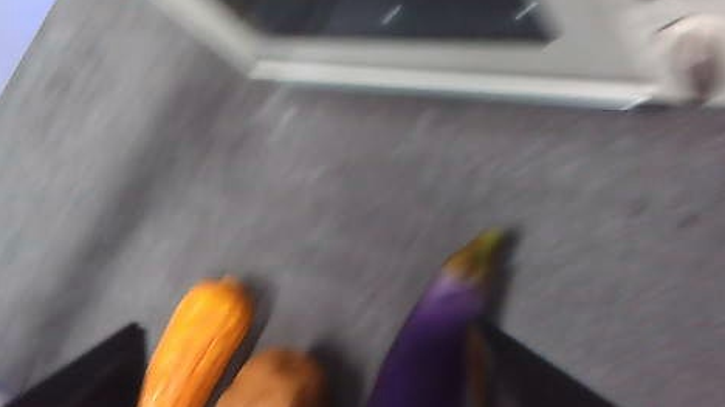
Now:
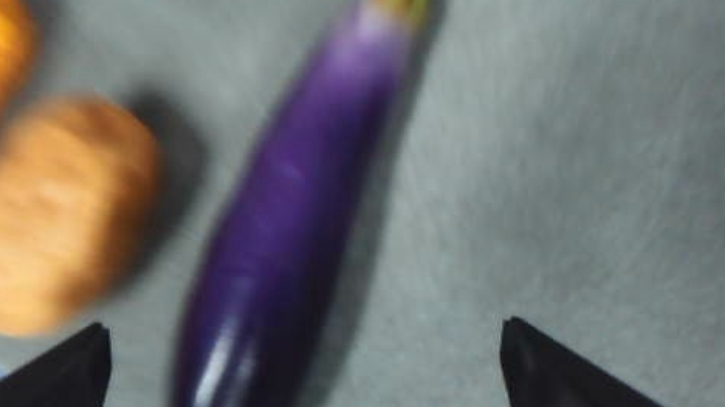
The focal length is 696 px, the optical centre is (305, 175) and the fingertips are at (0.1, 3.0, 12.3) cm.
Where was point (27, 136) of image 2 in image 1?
[247, 378]
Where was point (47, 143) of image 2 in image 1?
[256, 375]
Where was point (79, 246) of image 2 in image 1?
out of view
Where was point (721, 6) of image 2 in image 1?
[701, 248]
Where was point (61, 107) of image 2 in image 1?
[265, 352]
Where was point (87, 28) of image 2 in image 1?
[284, 305]
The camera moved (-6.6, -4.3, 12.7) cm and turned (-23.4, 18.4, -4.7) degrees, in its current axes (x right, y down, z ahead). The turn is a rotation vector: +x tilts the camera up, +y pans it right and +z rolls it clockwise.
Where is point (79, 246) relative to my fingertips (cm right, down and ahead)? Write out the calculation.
Match in image 1: out of view, so can't triangulate
Depth by eye ≈ 24.3 cm
Right of the camera = (x - centre x) × depth / focal length = (79 - 305) × 24.3 / 696 = -7.9 cm
Down from the camera = (y - centre y) × depth / focal length = (246 - 175) × 24.3 / 696 = 2.5 cm
Offset = (right, down, depth) - fingertips = (-7.9, 2.5, 24.3) - (0.1, 3.0, 12.3) = (-8.0, -0.5, 12.0) cm
Is that point where the fingertips would close? no
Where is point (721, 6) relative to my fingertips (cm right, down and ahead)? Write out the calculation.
Match in image 1: (701, 248)
Lens distortion: small
Corrected for the turn = (701, 248) rotated by (23.4, -18.4, 4.7) degrees = (454, -15)
Shift in x = 454 - 721 = -267 px
Pixels from centre = 454 - 305 = 149 px
Depth = (focal length × move right - pixels from centre × move ahead) / shift = (696 × (-6.6) - 149 × 12.7) / (-267) = (-4593.6 - 1892.3) / (-267) = -6485.9 / (-267) = 24.3 cm
Right of the camera = (x - centre x) × depth / focal length = (721 - 305) × 24.3 / 696 = 14.5 cm
Down from the camera = (y - centre y) × depth / focal length = (6 - 175) × 24.3 / 696 = -5.9 cm
Offset = (right, down, depth) - fingertips = (14.5, -5.9, 24.3) - (0.1, 3.0, 12.3) = (14.4, -8.9, 12.0) cm
Is that point where the fingertips would close? no
